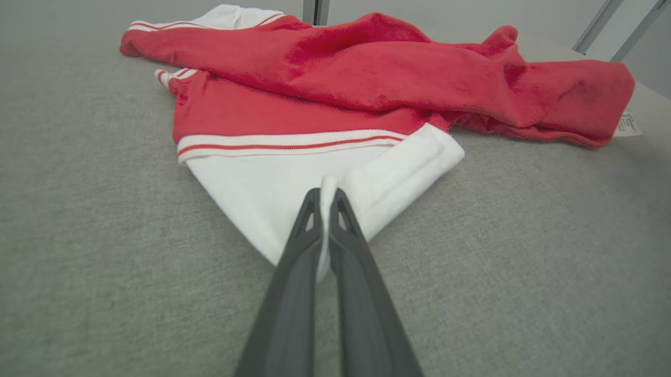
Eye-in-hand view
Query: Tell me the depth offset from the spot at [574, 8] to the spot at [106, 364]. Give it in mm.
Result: Around -737 millimetres.
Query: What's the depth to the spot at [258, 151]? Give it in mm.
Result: Around 150 millimetres.
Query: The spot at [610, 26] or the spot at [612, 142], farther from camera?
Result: The spot at [610, 26].
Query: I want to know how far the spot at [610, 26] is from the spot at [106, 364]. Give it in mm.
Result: Around 1342 millimetres.
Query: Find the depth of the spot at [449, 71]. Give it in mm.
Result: Around 195 millimetres.
